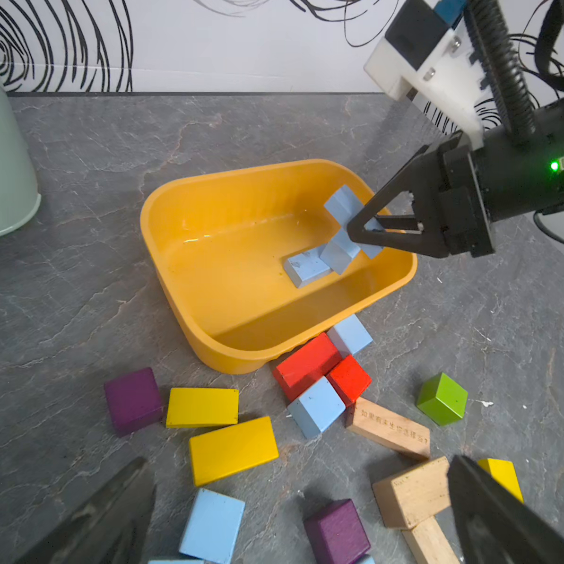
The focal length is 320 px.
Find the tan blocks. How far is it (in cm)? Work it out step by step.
Location: (388, 429)
Edge pixels: (383, 445), (397, 414)
Size in the image = √((397 - 383)² + (445 - 414)²) = 34 px
Real size ≈ 2.8 cm
Depth = focal length × real size / size in the image = 320 × 2.8 / 34 = 26.4 cm
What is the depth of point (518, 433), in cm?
33.8
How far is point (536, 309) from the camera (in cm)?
46.8
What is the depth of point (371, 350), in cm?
32.8
